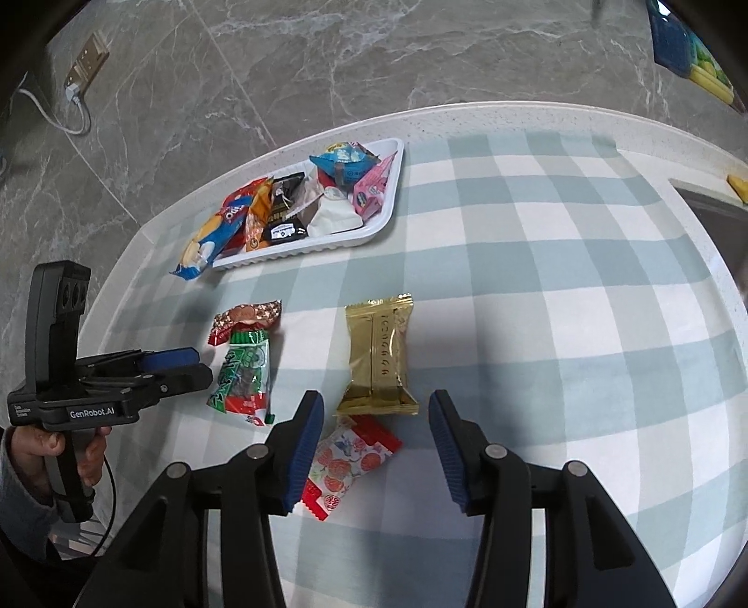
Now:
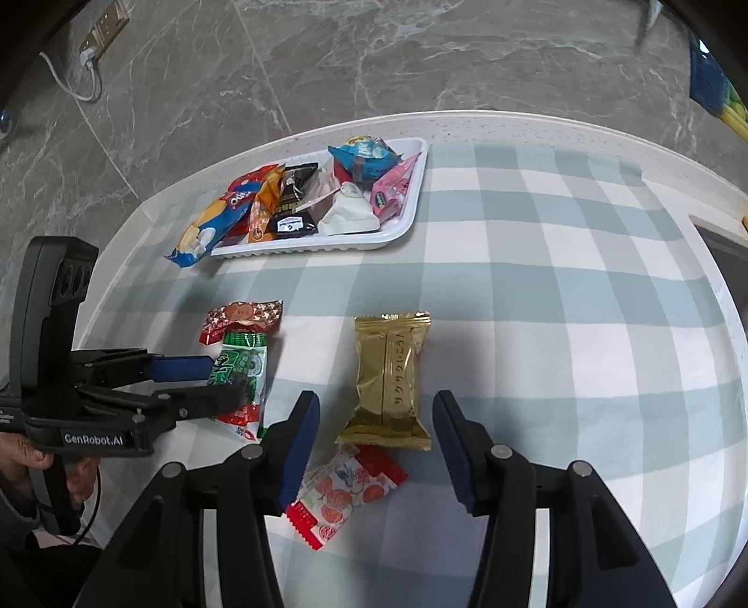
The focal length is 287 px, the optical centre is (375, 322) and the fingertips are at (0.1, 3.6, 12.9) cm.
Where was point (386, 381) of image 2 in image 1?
[373, 356]
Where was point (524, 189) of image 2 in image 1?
[497, 173]
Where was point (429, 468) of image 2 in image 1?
[420, 433]
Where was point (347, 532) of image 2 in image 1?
[350, 502]
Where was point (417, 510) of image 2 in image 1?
[413, 475]
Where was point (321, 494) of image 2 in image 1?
[323, 465]
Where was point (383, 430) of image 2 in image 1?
[374, 401]
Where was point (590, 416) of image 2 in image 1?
[574, 375]
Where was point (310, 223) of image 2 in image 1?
[301, 228]
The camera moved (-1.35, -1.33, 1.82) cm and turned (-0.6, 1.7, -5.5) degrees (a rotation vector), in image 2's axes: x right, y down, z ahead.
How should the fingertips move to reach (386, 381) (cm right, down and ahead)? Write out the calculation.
Match in image 1: (373, 356)
Lens distortion: small
With the camera's turn undone = (373, 356) rotated by (0.6, -1.7, 5.5) degrees = (361, 352)
Disparity in y = 352 - 381 = -29 px
Pixels from centre = 352 - 322 = 30 px
Depth = (focal length * move down - pixels from centre * move ahead) / disparity = (287 * (-1.33) - 30 * 1.82) / (-29) = (-381.71 - 54.6) / (-29) = -436.31 / (-29) = 15.0 cm
Right of the camera = (x - centre x) * depth / focal length = (386 - 375) * 15.0 / 287 = 0.6 cm
Down from the camera = (y - centre y) * depth / focal length = (381 - 322) * 15.0 / 287 = 3.1 cm
Offset = (right, down, depth) - fingertips = (0.6, 3.1, 15.0) - (0.1, 3.6, 12.9) = (0.5, -0.5, 2.1) cm
Would closing now pinch that exact spot? no
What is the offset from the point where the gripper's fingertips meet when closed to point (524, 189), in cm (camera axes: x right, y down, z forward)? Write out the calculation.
Match in image 1: (497, 173)
Lens distortion: too large to triangulate
Depth by eye: about 24.5 cm
Right of the camera: about 15.4 cm
Down from the camera: about -13.9 cm
Offset = (right, down, depth) - fingertips = (15.4, -13.9, 24.5) - (0.1, 3.6, 12.9) = (15.3, -17.5, 11.6) cm
Would closing now pinch that exact spot? no
